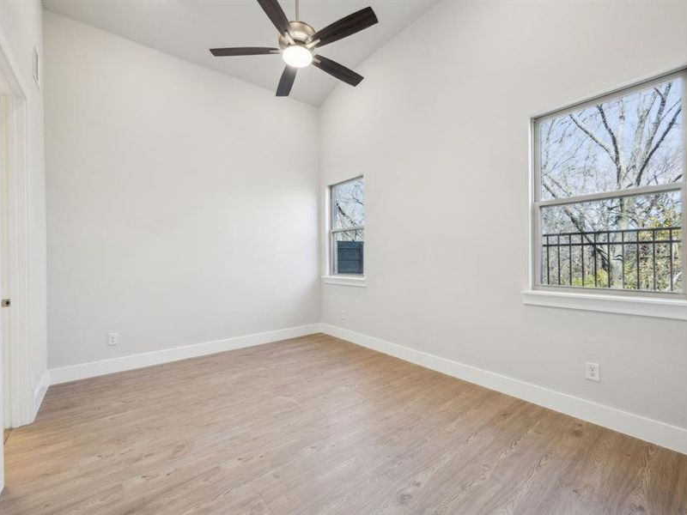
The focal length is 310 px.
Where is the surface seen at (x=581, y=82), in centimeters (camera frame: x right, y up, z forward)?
(168, 124, 229)

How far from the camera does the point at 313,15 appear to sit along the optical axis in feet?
10.5

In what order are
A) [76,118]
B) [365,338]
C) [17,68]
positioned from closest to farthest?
[17,68]
[76,118]
[365,338]

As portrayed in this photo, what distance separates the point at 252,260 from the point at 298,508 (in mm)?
3097

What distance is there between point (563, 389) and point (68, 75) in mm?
5138

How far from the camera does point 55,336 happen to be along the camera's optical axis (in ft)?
9.36

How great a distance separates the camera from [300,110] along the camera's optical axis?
15.3 feet

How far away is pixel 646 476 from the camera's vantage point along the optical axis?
173 centimetres

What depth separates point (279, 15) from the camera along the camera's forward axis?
207 centimetres

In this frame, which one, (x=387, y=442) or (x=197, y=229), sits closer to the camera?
(x=387, y=442)

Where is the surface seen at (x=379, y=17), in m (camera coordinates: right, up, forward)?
(0.38, 2.57, 3.36)

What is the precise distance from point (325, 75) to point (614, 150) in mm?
3346

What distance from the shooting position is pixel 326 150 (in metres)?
4.72

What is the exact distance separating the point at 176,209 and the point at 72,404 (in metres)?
2.08

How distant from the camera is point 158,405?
2.48m

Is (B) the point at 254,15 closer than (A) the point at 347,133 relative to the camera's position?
Yes

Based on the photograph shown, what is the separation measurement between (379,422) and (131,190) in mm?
3326

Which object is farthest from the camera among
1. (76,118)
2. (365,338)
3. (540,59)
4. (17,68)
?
(365,338)

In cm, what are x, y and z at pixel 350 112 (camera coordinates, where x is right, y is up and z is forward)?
(9, 200, 429)

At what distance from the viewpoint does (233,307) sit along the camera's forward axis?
397 cm

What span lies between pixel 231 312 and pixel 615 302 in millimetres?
3727

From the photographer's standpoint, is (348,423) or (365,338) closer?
(348,423)

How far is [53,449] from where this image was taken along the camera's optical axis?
6.18 feet
